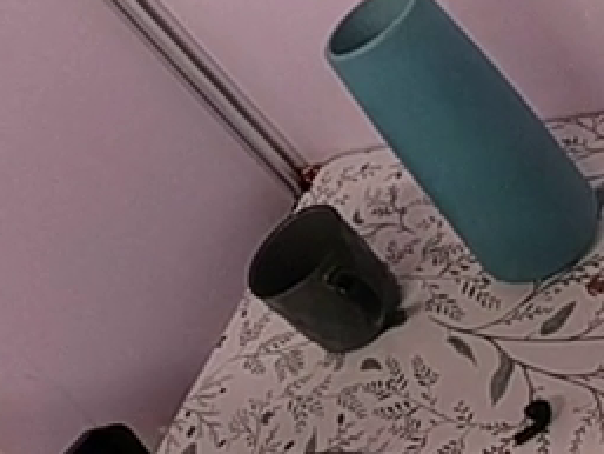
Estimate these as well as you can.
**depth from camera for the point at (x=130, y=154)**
Its depth is about 80.5 cm.

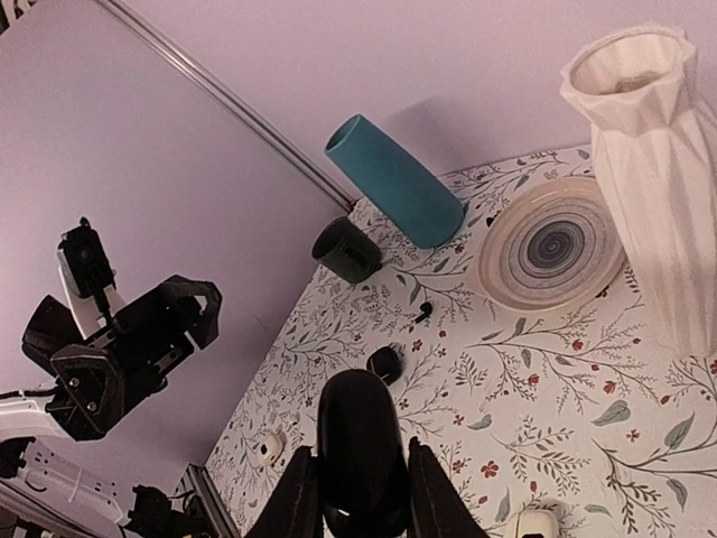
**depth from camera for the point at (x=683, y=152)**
Its depth is about 11.6 cm.

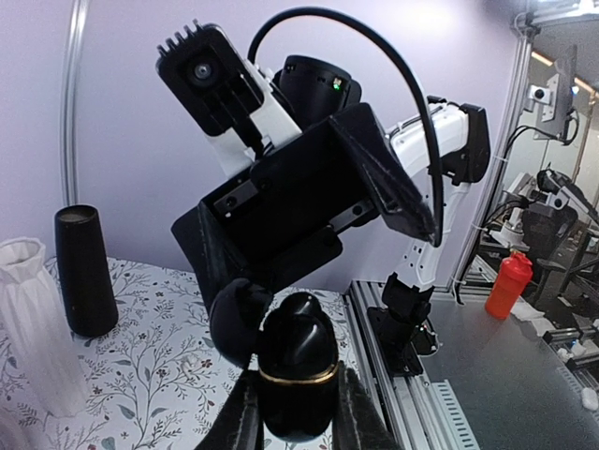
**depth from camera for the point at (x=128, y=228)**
Its depth is about 70.8 cm.

